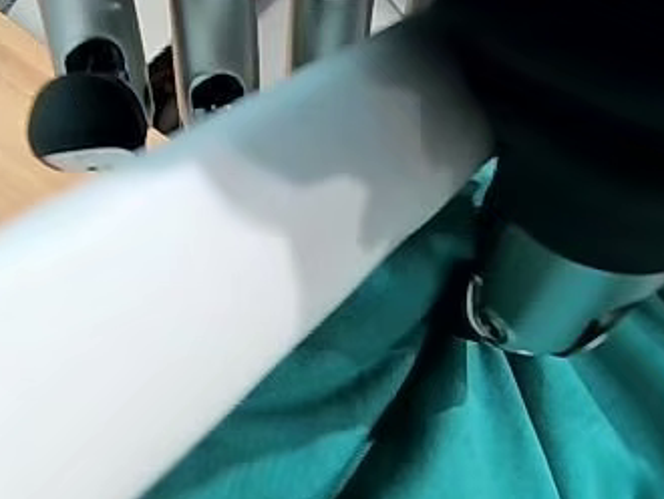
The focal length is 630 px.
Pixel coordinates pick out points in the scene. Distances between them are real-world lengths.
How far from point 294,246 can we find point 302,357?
2.9cm

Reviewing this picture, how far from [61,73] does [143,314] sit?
0.08 meters

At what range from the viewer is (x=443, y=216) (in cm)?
10.1

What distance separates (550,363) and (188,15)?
0.09 m

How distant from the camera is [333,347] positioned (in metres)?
0.10

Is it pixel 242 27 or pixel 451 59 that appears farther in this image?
pixel 242 27

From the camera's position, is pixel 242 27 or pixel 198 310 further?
pixel 242 27

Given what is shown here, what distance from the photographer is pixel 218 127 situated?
0.07m

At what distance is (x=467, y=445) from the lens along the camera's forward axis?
10.2cm

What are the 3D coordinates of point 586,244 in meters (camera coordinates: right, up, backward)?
(0.035, 0.001, -0.087)

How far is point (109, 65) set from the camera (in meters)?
0.12

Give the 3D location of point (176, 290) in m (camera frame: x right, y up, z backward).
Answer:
(-0.017, -0.004, -0.066)

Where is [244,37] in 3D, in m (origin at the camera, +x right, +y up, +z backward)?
(-0.018, 0.043, -0.125)

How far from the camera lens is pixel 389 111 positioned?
8.2 cm

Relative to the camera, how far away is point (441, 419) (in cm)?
10.2

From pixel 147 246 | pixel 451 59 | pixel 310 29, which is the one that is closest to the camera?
pixel 147 246

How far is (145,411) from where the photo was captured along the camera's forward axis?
0.06m

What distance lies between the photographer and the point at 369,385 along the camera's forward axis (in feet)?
0.33

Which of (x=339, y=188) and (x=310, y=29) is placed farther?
(x=310, y=29)

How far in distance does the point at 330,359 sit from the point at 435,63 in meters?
0.05

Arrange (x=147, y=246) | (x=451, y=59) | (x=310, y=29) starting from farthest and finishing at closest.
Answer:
1. (x=310, y=29)
2. (x=451, y=59)
3. (x=147, y=246)

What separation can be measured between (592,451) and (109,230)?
0.10 m

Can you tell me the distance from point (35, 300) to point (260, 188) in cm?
2.7
